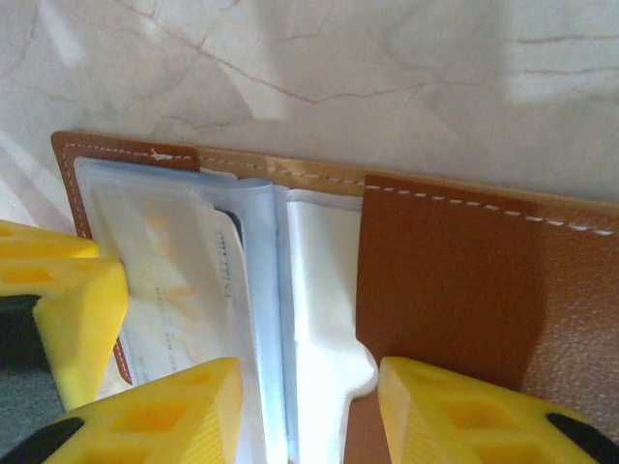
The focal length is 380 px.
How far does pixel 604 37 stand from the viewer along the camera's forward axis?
53mm

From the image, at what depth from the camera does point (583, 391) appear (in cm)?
7.0

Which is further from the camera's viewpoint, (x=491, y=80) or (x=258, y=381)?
(x=258, y=381)

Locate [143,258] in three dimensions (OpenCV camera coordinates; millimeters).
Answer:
(-44, 7, 104)

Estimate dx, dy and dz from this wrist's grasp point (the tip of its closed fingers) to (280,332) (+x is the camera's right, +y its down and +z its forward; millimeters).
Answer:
(-8, -9, 6)

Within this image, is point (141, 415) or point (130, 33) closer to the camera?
point (141, 415)

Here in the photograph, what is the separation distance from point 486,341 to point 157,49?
0.320 ft

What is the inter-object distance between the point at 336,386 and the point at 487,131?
0.072m

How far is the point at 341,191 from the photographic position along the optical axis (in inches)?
3.16

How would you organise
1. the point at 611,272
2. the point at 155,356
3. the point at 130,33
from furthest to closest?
1. the point at 155,356
2. the point at 130,33
3. the point at 611,272

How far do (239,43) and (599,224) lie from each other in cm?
7.4

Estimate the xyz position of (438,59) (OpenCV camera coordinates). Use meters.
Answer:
(0.022, -0.029, 0.063)

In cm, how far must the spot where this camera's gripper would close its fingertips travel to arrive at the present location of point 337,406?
1.8

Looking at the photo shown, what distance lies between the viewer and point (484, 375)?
78mm

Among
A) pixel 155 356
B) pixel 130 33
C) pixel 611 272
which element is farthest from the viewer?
pixel 155 356

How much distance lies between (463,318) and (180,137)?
0.079 metres

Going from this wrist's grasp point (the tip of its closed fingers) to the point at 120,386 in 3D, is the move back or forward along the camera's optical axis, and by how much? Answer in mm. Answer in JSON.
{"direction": "forward", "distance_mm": 78}

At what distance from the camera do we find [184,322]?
0.104 m

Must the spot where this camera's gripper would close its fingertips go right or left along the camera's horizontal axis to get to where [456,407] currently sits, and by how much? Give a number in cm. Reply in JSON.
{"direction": "right", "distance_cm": 2.7}

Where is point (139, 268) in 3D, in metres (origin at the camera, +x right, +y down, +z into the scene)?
(-0.046, 0.010, 0.106)

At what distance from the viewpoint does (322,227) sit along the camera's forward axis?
0.281 ft

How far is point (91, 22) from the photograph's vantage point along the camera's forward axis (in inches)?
3.76

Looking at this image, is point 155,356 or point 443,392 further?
point 155,356

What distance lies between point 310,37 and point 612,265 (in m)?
0.065

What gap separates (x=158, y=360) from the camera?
12.0 centimetres

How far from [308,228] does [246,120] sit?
28 mm

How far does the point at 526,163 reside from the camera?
0.063 metres
